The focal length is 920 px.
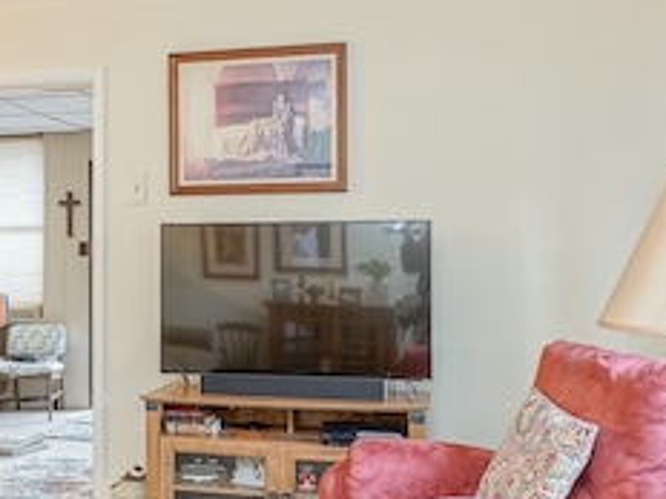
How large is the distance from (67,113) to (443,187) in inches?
153

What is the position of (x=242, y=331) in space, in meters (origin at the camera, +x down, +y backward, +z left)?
(0.34, -3.84, 0.39)

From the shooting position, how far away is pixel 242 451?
3.60 m

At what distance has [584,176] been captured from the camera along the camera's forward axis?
3.98 meters

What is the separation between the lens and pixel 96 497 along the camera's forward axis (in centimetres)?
424

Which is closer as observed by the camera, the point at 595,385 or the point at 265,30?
the point at 595,385

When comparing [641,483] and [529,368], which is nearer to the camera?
[641,483]

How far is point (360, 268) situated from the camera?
378 cm

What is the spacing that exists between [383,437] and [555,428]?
801 millimetres

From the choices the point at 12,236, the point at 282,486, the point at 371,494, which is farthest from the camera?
the point at 12,236

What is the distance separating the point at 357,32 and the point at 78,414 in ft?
14.6

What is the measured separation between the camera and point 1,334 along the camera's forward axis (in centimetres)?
748

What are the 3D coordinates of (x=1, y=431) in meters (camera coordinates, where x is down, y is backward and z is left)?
(1.31, -6.33, 2.38)

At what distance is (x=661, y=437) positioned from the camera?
2.46m

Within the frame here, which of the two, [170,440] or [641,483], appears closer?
[641,483]

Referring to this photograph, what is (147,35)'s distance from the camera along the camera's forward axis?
4.22m

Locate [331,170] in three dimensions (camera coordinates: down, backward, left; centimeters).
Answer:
(-34, -406, 2)

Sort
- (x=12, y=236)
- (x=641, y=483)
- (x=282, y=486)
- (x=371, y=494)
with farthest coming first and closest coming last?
(x=12, y=236)
(x=282, y=486)
(x=371, y=494)
(x=641, y=483)

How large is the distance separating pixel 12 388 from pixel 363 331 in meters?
4.45

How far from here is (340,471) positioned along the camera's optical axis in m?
2.96

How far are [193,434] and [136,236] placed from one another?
3.41ft

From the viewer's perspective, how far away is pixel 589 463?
262 cm

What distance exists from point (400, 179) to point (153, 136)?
1145mm
